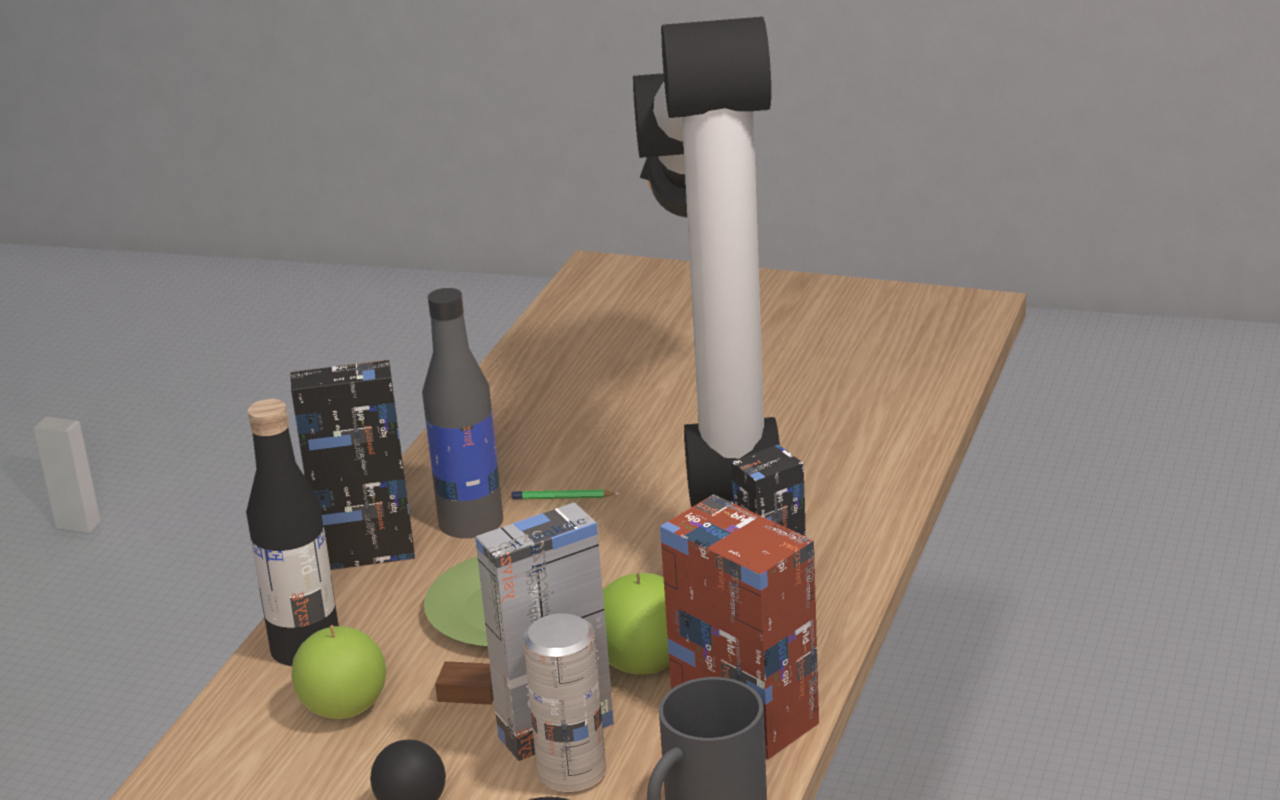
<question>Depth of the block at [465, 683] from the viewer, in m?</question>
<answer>1.80</answer>
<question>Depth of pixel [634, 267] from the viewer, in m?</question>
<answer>2.50</answer>
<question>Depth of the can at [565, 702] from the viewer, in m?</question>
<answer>1.66</answer>
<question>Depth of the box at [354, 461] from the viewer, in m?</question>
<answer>1.95</answer>
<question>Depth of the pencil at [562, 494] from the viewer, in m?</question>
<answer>2.07</answer>
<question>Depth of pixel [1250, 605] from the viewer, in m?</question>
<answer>3.40</answer>
